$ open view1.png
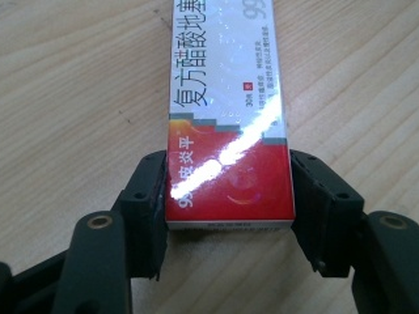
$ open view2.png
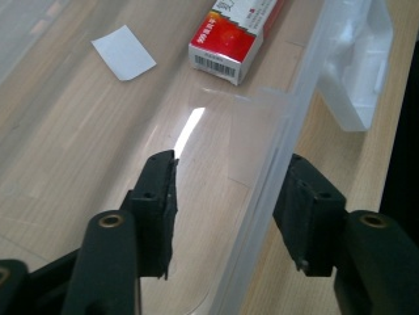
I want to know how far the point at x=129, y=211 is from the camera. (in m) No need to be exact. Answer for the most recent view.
approximately 0.08 meters
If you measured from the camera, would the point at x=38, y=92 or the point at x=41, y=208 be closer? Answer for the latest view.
the point at x=41, y=208
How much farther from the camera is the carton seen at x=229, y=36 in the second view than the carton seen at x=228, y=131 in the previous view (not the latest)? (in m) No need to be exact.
0.11 meters
